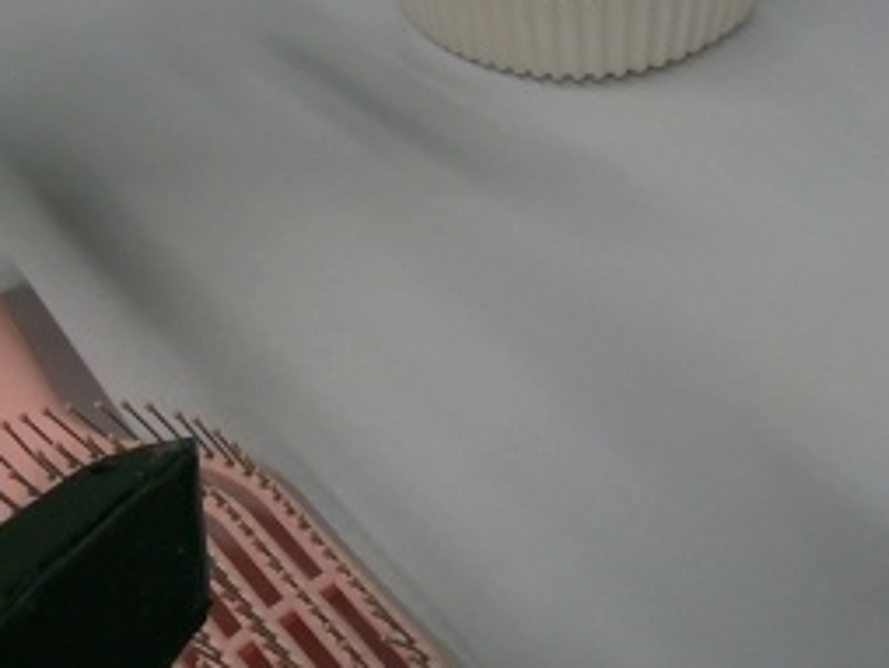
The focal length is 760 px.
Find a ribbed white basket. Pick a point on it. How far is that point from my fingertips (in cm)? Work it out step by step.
Where the fingertips would meet: at (558, 464), depth ≈ 11.2 cm
Ribbed white basket: at (540, 29), depth ≈ 24.5 cm
Ahead = object depth − fingertip depth = 24.5 − 11.2 = 13.3 cm
Right of the fingertips ≈ 0.5 cm
Down from the fingertips ≈ -13.1 cm
Total distance = √(ahead² + right² + down²) = √(13.3² + 0.5² + (-13.1)²) = 18.7 cm
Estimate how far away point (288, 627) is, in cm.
15.1
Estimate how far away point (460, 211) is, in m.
0.232
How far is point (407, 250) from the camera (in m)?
0.225
